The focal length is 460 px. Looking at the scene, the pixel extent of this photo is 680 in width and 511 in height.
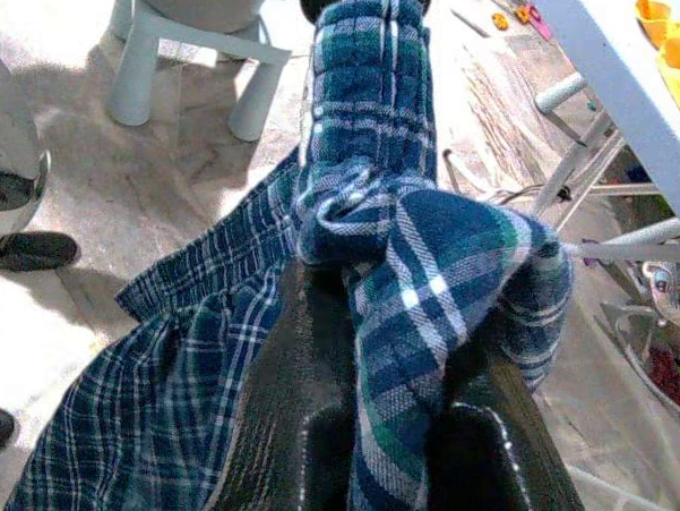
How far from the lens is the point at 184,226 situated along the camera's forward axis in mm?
911

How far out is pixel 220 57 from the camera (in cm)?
109.2

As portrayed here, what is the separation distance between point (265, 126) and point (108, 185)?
1.274 ft

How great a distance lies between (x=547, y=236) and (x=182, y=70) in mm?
1120

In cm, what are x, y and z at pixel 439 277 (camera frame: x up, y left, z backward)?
(-0.3, -1.2, -5.7)

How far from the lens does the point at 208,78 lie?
3.460 feet

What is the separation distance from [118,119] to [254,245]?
3.050 ft

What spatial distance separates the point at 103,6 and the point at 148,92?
286 millimetres

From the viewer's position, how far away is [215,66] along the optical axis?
42.37 inches

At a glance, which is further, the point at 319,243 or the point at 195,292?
the point at 195,292

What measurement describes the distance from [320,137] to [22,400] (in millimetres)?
815

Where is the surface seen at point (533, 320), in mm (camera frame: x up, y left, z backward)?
(-9, -28, -68)

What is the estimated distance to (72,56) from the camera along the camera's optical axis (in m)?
0.915

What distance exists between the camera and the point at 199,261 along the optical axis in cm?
14.1

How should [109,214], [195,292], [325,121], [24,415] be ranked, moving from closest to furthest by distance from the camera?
[325,121] → [195,292] → [24,415] → [109,214]

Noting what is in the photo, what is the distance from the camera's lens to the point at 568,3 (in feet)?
1.608

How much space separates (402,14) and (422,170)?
0.103 ft

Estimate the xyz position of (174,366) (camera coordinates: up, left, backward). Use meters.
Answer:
(-0.028, 0.042, -0.116)

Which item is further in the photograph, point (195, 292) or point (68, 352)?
point (68, 352)

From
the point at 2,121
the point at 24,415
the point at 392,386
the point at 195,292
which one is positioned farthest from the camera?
the point at 24,415

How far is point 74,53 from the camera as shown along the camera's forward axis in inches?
36.16

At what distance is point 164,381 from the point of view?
117 millimetres

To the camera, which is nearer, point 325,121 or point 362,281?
point 362,281
